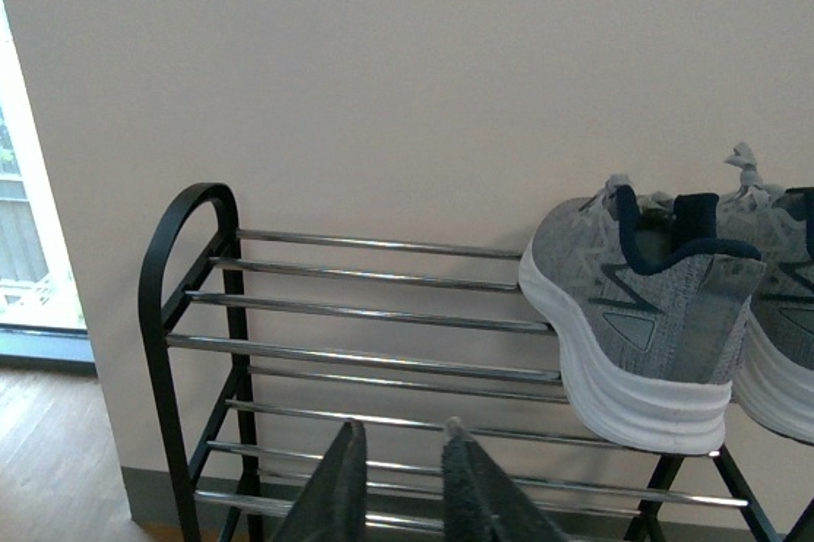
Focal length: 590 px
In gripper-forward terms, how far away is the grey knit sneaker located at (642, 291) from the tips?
Roughly 17.8 cm ahead of the tips.
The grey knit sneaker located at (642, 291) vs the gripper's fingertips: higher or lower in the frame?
The grey knit sneaker located at (642, 291) is higher in the frame.
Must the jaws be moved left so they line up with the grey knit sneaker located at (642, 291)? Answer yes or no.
no
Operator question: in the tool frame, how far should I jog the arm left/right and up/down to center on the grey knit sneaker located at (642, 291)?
Go 13.8 cm right and 6.6 cm down.
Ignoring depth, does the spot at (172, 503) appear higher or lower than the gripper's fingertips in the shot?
In the shot, the spot at (172, 503) appears lower than the gripper's fingertips.
